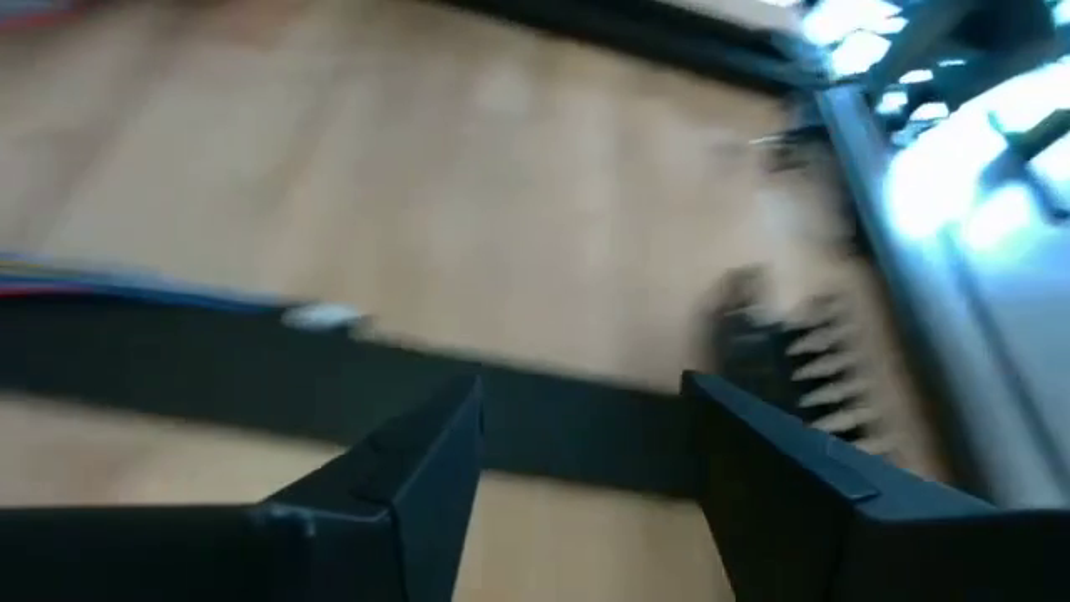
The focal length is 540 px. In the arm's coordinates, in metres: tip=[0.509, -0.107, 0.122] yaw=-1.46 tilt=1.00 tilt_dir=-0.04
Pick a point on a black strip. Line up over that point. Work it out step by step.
Black strip: pixel (251, 377)
Going straight down, the gripper lands at: (483, 538)
Error right in the picture: about -0.102 m
Error up in the picture: about 0.057 m
Picture right, in the arm's axes = (cos(yaw), sin(yaw)) = (cos(-1.46), sin(-1.46)) = (0.111, -0.994)
Picture up, in the arm's axes = (-sin(yaw), cos(yaw)) = (0.994, 0.111)
Move = error right * picture right + error up * picture up = -0.102 * (0.111, -0.994) + 0.057 * (0.994, 0.111) = (0.045, 0.108) m
New position = tip + move = (0.509, -0.107) + (0.045, 0.108) = (0.554, 0.001) m
Distance to move = sqrt(0.045^2 + 0.108^2) = 0.117 m
Lined up before the move (within 0.02 m)? 0.117 >= 0.02, so no
